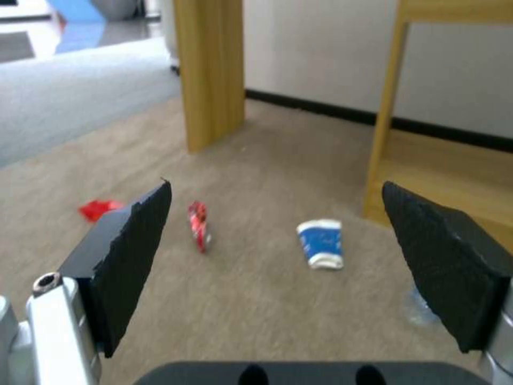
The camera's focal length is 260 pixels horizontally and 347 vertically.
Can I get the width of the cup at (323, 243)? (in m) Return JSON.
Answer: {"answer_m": 0.095}
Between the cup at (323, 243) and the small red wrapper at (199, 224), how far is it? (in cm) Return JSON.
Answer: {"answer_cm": 31.2}
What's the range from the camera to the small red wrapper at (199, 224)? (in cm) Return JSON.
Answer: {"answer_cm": 65.8}
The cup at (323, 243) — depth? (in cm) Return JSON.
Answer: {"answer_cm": 61.5}
